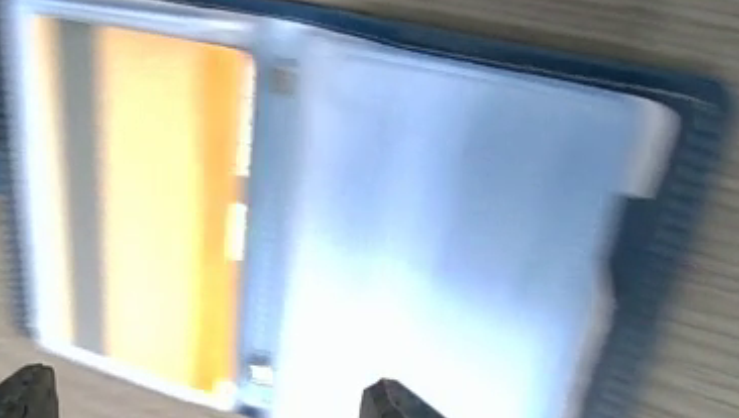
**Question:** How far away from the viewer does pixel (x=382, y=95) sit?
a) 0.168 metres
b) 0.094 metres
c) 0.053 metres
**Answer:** a

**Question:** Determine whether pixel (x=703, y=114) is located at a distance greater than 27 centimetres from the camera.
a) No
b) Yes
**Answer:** a

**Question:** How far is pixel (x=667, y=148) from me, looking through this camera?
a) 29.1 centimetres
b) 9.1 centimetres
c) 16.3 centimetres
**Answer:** c

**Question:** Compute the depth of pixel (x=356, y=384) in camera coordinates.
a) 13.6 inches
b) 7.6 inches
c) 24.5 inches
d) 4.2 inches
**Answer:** b

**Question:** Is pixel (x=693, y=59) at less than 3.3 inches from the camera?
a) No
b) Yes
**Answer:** a

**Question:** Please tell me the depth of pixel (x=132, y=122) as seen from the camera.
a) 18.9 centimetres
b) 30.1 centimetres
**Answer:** a

